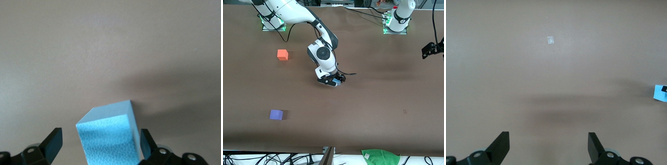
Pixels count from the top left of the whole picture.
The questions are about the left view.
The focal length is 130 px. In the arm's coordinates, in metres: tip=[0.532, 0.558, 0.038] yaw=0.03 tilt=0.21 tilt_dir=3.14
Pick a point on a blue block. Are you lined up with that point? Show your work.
Blue block: pixel (108, 135)
Where the gripper would land: (102, 131)
Error right in the picture ≈ 0.013 m
Error up in the picture ≈ 0.009 m (measured parallel to the ground, though from here the point appears below the landing spot)
Picture right, in the arm's axes = (cos(yaw), sin(yaw)) = (cos(0.03), sin(0.03)) = (1.000, 0.030)
Picture up, in the arm's axes = (-sin(yaw), cos(yaw)) = (-0.030, 1.000)
Move = error right · picture right + error up · picture up = 0.013 · (1.000, 0.030) + 0.009 · (-0.030, 1.000) = (0.013, 0.009) m
Goal = tip + move = (0.532, 0.558) + (0.013, 0.009) = (0.545, 0.567) m
Distance to move = √(0.013² + 0.009²) = 0.016 m
Lined up (within 0.02 m)? 0.016 < 0.02, so yes
